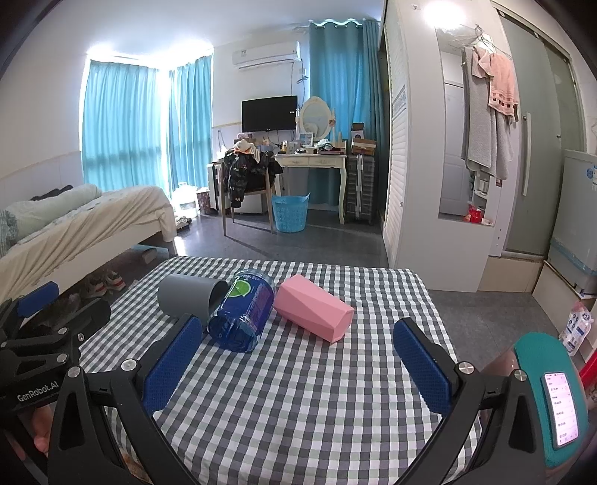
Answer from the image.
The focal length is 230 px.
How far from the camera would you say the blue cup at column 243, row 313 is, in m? I'd say 0.255 metres.
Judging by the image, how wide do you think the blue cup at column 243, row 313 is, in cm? I'd estimate 6.1 centimetres.
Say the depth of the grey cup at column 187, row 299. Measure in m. It's 0.285 metres away.
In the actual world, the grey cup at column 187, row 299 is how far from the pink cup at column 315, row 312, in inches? The distance is about 6.9 inches.
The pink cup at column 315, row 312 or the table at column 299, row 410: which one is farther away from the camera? The pink cup is the more distant one.
